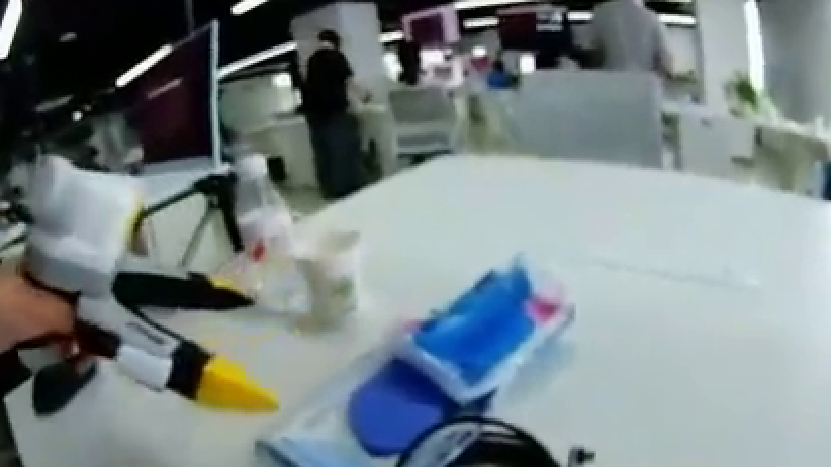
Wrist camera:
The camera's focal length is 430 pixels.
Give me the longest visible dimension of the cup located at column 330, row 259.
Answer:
9.5 centimetres
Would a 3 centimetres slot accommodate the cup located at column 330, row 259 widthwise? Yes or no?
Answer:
No
